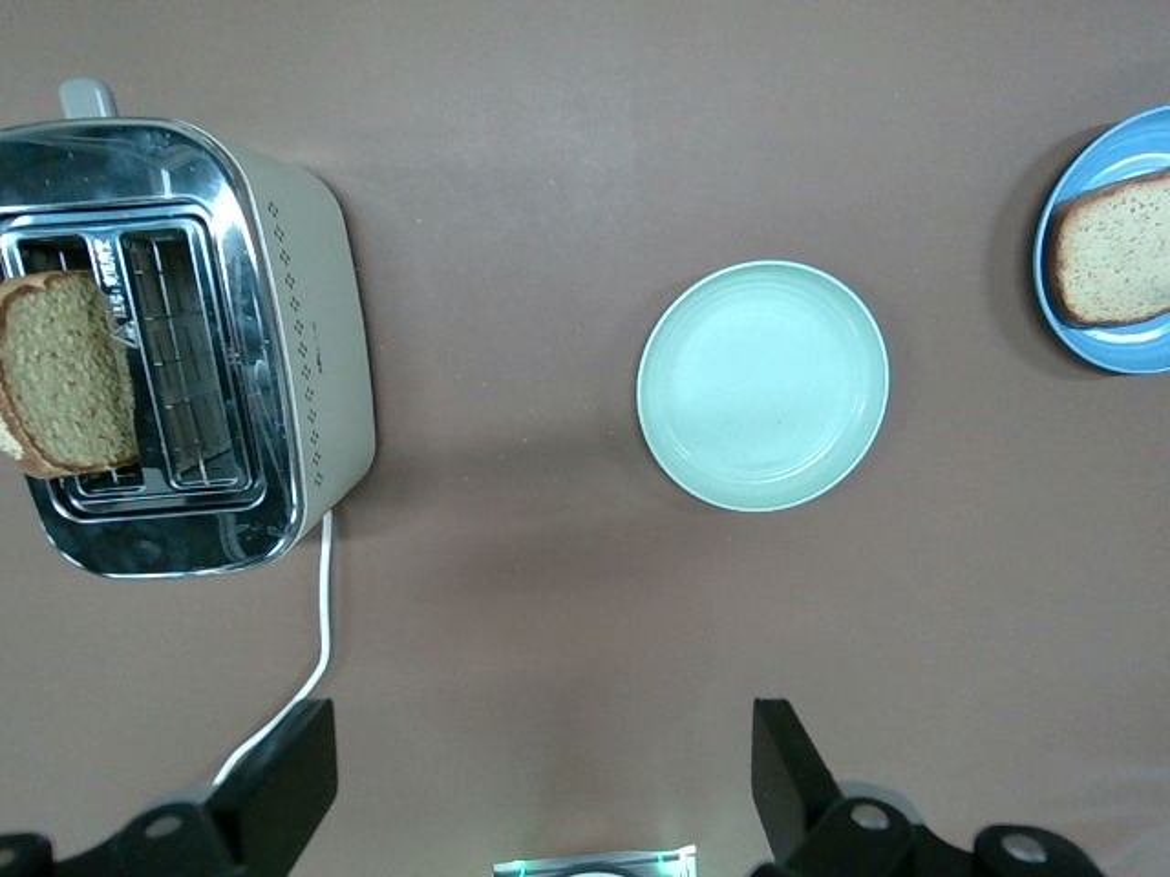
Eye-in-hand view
If this photo were flipped top-to-bottom, on which side would the toaster at (212, 242) appear, right or left? left
With scissors working up from the picture's bottom, which of the toaster at (212, 242) or the slice at (66, 391) do they reach first? the slice
Would pulling the slice at (66, 391) to the right bring it closer to the centre of the photo? yes
Pushing the slice at (66, 391) from its right side in the image, would it travel toward the edge or the middle of the photo? the edge
